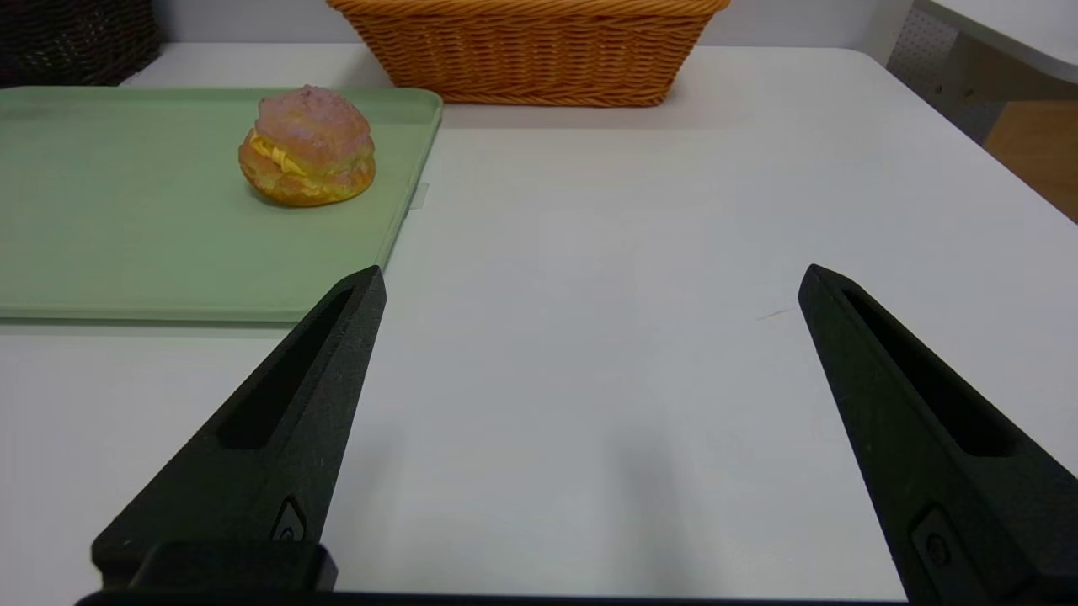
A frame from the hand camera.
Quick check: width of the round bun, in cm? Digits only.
7.8
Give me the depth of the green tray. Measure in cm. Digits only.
31.4
